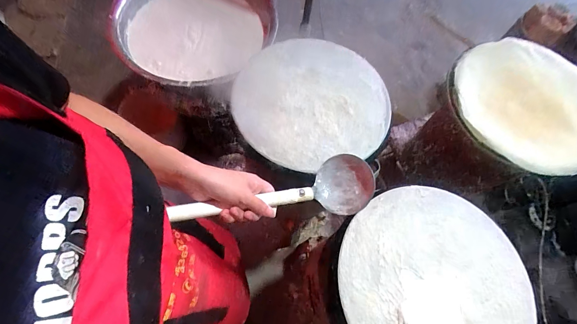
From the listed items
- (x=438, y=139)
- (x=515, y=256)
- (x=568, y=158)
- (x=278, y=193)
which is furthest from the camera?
(x=438, y=139)

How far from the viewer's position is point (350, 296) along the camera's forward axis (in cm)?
52.3

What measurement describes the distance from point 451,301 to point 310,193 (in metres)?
0.338

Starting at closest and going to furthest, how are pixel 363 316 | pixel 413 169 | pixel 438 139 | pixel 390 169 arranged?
pixel 363 316, pixel 438 139, pixel 413 169, pixel 390 169

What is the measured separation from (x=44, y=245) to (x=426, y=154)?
950mm

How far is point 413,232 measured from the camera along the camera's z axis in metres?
0.583

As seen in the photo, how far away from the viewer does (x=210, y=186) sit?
0.377m

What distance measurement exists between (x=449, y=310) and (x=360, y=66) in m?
0.619

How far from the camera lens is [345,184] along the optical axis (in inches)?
18.60

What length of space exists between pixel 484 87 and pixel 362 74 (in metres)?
0.288

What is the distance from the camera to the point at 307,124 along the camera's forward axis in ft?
2.176

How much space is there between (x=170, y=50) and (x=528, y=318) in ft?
4.230

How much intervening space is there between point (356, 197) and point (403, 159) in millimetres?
684

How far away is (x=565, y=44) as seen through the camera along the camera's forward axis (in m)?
1.093

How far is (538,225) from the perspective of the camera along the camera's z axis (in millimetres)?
1035

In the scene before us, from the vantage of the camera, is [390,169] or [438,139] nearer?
[438,139]

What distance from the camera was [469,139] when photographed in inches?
28.15

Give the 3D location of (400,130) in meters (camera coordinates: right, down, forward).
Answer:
(0.420, -0.120, 1.094)

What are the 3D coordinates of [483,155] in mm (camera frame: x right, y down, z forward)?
(464, -15, 692)

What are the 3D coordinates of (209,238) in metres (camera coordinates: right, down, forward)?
(-0.174, 0.168, 0.639)

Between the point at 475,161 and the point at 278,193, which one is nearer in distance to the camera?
the point at 278,193

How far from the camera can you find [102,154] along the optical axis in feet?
0.905

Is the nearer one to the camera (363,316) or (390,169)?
(363,316)
